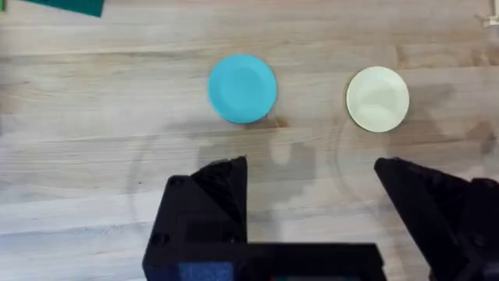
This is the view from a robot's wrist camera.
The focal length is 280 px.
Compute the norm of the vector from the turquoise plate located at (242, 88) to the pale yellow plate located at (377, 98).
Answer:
about 23.9 cm
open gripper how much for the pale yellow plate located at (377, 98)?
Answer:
about 11.7 cm
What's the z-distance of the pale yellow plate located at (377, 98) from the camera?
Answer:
about 50.0 cm
